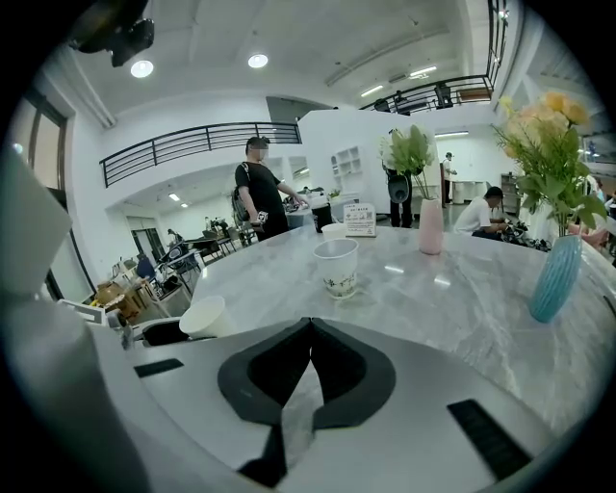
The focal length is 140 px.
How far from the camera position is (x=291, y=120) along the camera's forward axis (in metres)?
4.083

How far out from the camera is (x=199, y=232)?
4.178 meters

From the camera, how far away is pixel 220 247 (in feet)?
12.198

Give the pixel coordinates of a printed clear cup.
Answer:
(337,267)

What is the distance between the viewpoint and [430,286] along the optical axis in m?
0.205

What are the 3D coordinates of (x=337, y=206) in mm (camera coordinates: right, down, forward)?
(275, -454, 1525)

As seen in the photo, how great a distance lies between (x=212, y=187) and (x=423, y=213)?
5.657 meters

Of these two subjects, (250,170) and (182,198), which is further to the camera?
(182,198)

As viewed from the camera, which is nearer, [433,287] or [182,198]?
[433,287]

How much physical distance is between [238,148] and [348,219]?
14.628 ft

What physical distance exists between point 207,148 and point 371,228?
15.305 ft

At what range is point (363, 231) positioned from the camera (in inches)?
18.90

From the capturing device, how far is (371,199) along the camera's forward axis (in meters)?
3.373

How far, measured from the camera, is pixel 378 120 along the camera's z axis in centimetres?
250.9

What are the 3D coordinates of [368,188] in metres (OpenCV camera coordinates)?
(1.383, -1.484, 3.300)

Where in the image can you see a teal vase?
(555, 275)

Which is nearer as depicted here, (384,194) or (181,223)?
(384,194)

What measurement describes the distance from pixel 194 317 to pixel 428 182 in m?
3.671

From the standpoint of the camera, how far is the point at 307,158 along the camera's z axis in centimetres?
430.1
